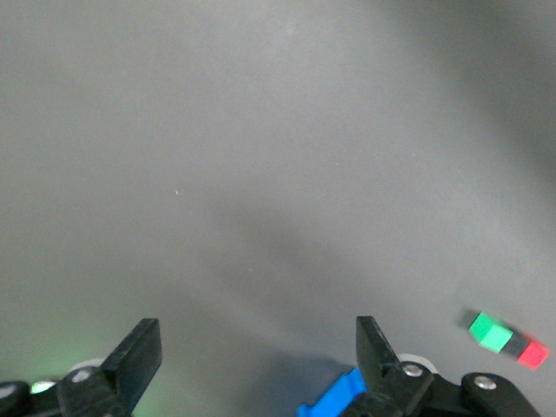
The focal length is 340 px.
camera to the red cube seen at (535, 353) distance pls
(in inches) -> 21.1 inches
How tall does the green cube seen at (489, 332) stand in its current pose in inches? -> 0.7 inches
